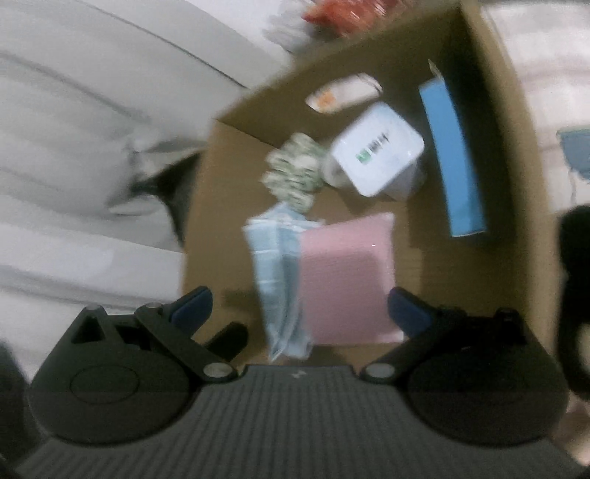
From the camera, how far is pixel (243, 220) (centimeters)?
32.3 centimeters

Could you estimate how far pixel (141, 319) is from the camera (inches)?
3.1 inches

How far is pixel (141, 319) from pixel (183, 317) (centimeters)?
2.2 centimeters

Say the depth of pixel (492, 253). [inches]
7.0 inches

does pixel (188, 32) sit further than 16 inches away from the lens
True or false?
True

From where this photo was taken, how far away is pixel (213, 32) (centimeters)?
96.8 centimeters

